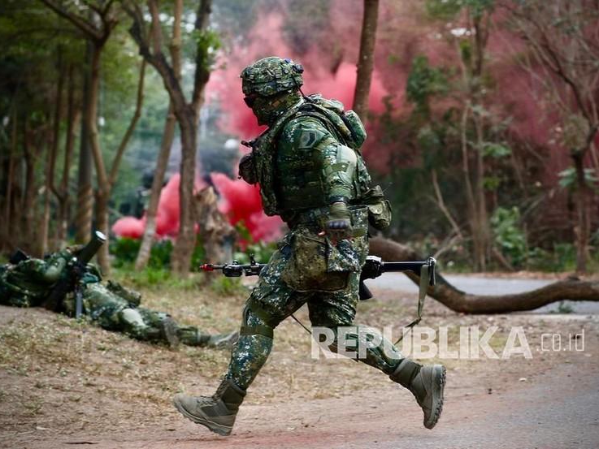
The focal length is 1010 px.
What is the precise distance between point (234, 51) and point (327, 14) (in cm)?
367

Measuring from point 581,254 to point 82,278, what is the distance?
12243 mm

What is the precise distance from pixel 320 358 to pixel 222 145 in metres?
30.4

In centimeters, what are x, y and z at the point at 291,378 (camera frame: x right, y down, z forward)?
(-7, 124, 811)

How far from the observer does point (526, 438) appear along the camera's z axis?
514 centimetres

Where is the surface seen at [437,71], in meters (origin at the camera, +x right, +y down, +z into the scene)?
(3.36, -3.71, 24.49)

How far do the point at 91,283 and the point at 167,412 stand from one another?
2804 millimetres

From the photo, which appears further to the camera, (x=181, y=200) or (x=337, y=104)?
(x=181, y=200)

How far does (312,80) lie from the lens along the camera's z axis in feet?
80.6

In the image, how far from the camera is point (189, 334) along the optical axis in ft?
28.9

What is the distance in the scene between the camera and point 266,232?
2836 centimetres

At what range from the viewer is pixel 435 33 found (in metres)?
24.7

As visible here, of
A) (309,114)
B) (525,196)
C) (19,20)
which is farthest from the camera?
(525,196)

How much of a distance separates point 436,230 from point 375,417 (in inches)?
879

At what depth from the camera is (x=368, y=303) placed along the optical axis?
13.3 meters

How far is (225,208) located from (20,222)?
5.98 metres

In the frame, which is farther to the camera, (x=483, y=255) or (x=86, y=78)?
(x=483, y=255)

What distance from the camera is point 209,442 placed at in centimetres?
531

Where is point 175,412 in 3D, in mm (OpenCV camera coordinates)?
(-801, 1215, 6499)

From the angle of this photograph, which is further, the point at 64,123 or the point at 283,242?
the point at 64,123

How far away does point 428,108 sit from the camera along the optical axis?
85.0 feet

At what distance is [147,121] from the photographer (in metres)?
44.1

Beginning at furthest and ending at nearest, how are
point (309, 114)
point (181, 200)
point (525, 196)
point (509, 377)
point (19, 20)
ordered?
point (525, 196)
point (19, 20)
point (181, 200)
point (509, 377)
point (309, 114)
